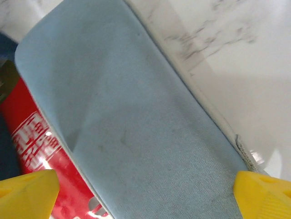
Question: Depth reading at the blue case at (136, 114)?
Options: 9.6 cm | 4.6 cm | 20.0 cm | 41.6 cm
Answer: 9.6 cm

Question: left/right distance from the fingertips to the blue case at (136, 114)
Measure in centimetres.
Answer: 0.6 cm to the left.

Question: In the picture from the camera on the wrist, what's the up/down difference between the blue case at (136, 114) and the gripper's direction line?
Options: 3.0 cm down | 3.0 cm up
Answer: 3.0 cm up

